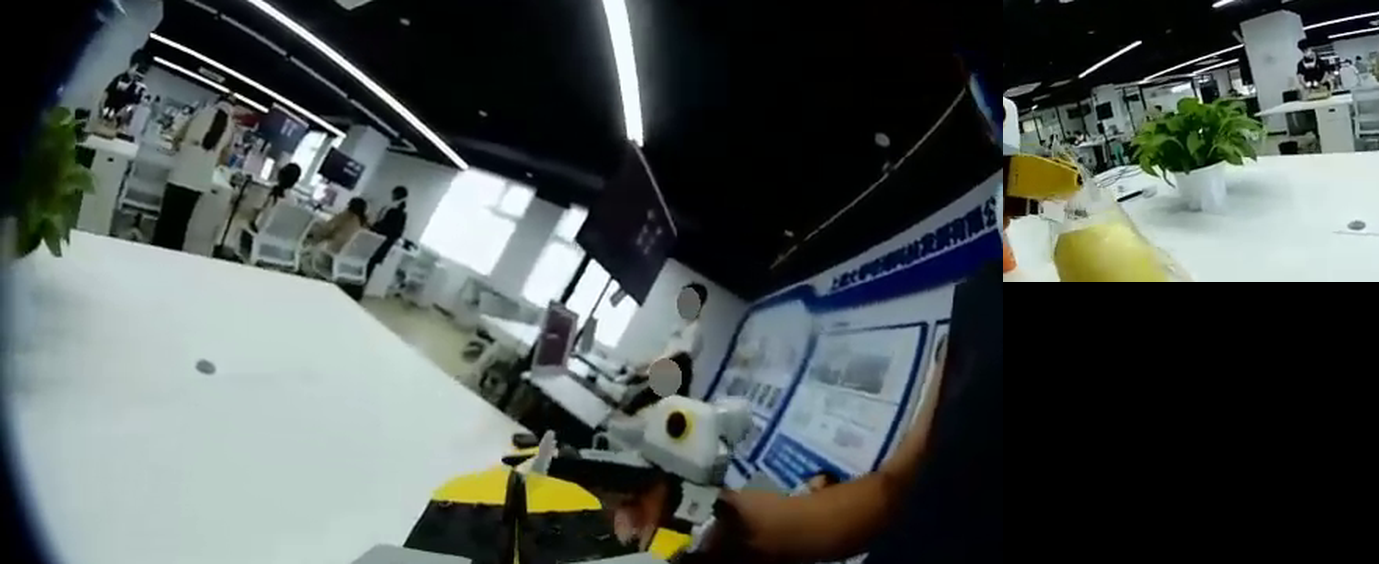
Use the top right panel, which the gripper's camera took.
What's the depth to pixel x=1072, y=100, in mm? around 5598 millimeters
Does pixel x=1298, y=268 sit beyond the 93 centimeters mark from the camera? no
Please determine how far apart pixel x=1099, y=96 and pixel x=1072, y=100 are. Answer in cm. around 58.6 centimeters
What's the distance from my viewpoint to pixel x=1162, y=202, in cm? around 100.5 centimeters
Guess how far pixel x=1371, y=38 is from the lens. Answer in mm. around 5198 millimeters
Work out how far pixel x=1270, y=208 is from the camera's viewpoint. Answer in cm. around 74.2 centimeters
